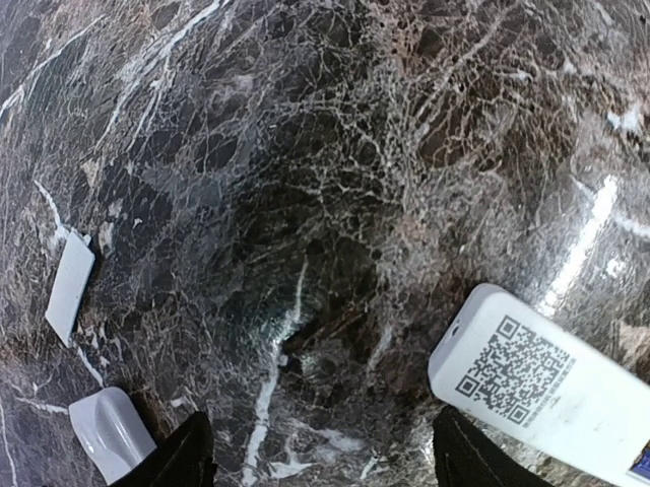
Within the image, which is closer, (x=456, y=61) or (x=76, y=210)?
(x=456, y=61)

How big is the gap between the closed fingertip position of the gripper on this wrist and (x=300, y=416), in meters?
0.031

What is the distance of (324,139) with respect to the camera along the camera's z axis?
0.377 feet

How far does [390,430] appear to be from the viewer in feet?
0.367

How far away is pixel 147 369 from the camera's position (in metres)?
0.140

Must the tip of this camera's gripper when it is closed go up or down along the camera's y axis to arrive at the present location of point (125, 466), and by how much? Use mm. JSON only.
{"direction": "down", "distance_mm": 51}

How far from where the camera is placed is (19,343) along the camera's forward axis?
175mm

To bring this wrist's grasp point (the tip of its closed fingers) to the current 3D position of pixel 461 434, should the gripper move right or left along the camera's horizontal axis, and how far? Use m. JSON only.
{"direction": "right", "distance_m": 0.033}

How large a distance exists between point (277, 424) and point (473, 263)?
9.4 cm

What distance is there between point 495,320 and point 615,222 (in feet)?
0.204

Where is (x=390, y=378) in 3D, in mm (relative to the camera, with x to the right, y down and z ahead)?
(25, 46, 111)

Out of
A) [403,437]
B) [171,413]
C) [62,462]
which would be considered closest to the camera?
[403,437]

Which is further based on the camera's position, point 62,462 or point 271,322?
point 62,462

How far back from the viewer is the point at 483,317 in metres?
0.084

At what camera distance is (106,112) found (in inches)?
5.63

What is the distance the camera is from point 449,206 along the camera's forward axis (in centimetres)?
10.5

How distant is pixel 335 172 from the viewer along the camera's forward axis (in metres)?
0.114

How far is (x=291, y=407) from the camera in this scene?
121 mm

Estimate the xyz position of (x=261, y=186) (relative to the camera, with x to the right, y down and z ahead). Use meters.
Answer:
(-0.019, -0.021, 0.121)

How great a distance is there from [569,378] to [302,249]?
0.095m

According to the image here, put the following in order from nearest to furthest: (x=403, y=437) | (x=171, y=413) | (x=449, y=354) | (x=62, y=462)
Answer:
1. (x=449, y=354)
2. (x=403, y=437)
3. (x=171, y=413)
4. (x=62, y=462)

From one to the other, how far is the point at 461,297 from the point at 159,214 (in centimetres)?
11.9

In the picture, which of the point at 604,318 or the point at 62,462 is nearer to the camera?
the point at 604,318

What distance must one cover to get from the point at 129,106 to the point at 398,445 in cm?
18.4

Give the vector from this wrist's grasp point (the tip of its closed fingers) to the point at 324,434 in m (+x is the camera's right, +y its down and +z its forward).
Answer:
(0.001, 0.018, 0.026)

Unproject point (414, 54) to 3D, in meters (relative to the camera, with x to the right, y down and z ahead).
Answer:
(0.034, -0.066, 0.105)

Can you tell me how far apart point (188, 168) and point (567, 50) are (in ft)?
0.501
